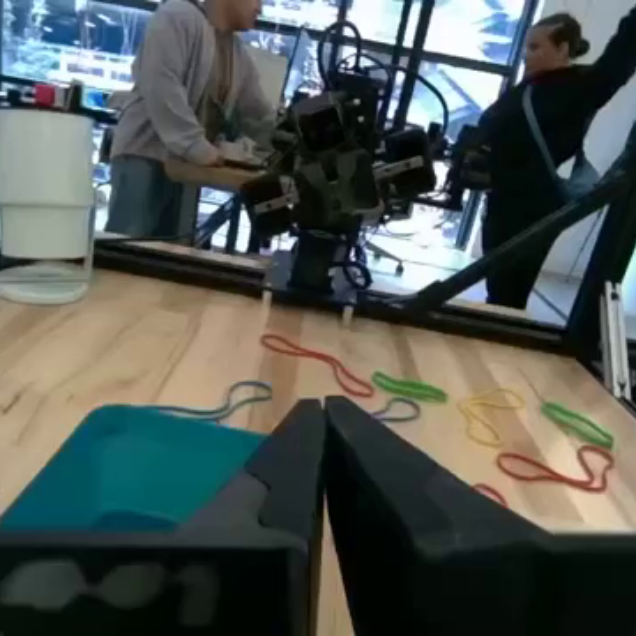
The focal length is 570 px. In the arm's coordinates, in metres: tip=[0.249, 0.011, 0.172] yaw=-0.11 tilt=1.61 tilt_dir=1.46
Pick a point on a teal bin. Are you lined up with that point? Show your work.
Teal bin: pixel (140, 467)
Spot straight below the gripper: below the image
Gap right in the image ≈ -0.065 m
Gap up in the image ≈ 0.200 m
Image right, in the arm's axes = (cos(yaw), sin(yaw)) = (cos(-0.11), sin(-0.11)) = (0.994, -0.110)
Image up, in the arm's axes = (-sin(yaw), cos(yaw)) = (0.110, 0.994)
Move = gap right · image right + gap up · image up = -0.065 · (0.994, -0.110) + 0.200 · (0.110, 0.994) = (-0.043, 0.206) m
Target = tip + move = (0.249, 0.011) + (-0.043, 0.206) = (0.206, 0.217) m
Distance to move = √((-0.043)² + 0.206²) = 0.210 m
Lined up (within 0.02 m)? 0.210 ≥ 0.02, so no
